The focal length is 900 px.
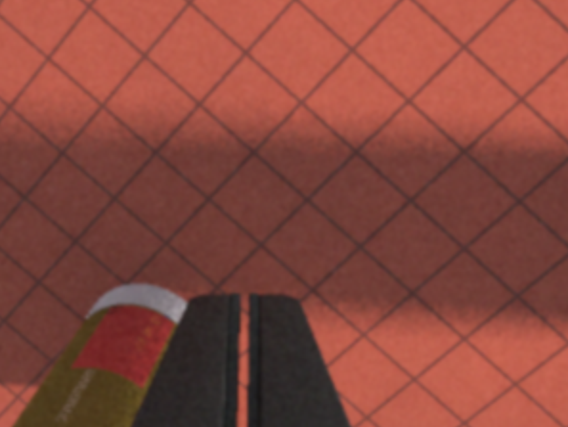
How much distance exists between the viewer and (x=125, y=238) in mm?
348

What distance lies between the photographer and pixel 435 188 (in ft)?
1.050

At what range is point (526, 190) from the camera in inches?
12.40

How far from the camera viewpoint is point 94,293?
1.184ft

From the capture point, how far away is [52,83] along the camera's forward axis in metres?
0.326

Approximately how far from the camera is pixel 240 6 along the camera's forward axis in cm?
30.3

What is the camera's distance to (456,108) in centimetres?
30.7

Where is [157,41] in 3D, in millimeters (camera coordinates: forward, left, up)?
(313, 45, 61)

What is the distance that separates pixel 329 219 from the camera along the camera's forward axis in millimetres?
331

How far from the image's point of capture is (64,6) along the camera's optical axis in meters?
0.313
